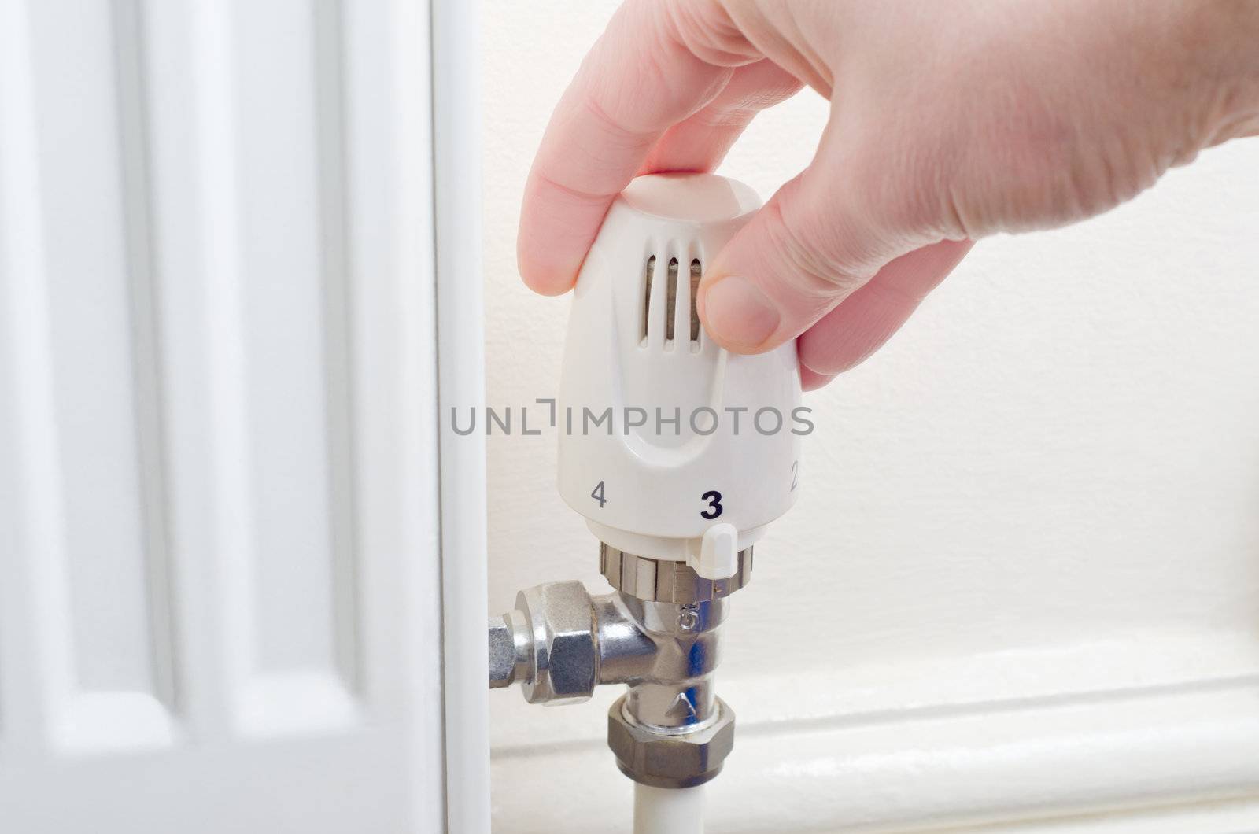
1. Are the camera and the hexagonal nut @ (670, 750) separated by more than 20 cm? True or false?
True.
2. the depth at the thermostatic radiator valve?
About 35.7 cm.
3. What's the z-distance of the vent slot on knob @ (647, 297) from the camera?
About 35.4 cm.
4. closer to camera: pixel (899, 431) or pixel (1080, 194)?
Pixel (1080, 194).
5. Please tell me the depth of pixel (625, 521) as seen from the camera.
About 36.3 cm.
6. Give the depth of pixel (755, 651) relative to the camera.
About 51.5 cm.
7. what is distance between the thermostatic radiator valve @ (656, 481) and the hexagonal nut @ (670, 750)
About 7.7 cm.
